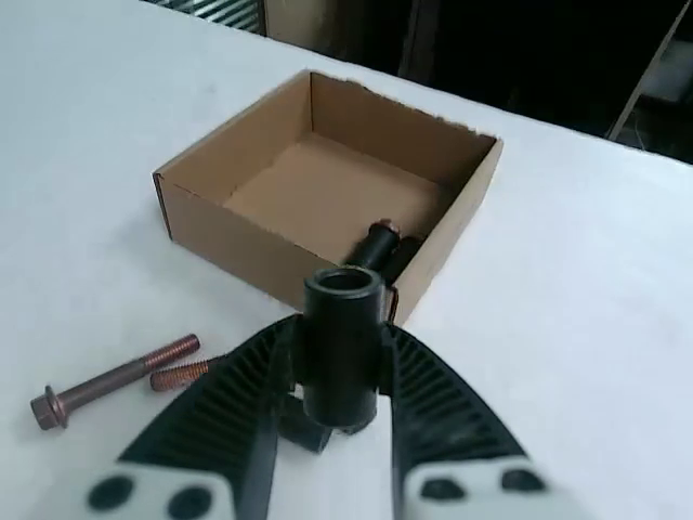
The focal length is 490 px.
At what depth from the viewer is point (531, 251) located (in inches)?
12.71

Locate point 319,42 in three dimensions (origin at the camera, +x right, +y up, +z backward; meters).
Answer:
(-0.095, 0.556, -1.252)

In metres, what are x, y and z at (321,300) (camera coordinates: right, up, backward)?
(-0.009, -0.010, -0.120)

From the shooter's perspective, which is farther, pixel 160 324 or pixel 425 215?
pixel 425 215

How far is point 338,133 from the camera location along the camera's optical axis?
378 mm

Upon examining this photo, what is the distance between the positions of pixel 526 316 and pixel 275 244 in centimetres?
15.2

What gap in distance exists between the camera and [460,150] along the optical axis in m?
0.336

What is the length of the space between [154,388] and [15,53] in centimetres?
40.0

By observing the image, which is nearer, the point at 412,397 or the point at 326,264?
the point at 412,397

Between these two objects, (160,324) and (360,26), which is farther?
(360,26)

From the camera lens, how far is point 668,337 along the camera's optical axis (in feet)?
0.922

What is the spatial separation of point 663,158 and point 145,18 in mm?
510

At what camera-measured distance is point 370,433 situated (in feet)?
0.767

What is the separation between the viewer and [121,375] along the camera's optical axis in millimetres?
235

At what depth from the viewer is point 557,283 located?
0.306 m

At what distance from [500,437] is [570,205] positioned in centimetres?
30.5

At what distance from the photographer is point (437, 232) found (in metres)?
0.253

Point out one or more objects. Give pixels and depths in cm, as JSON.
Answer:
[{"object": "cardboard box", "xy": [272, 255], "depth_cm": 26.3}, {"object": "upright black sleeve", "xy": [343, 374], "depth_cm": 12.5}]
